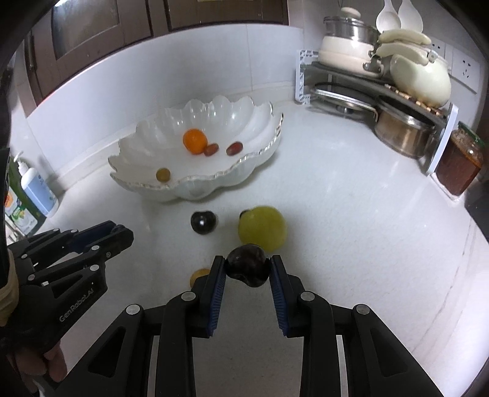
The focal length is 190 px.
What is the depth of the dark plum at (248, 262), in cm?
11.9
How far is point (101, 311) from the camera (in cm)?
15.1
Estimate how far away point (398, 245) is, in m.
0.177
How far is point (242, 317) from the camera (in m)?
0.153
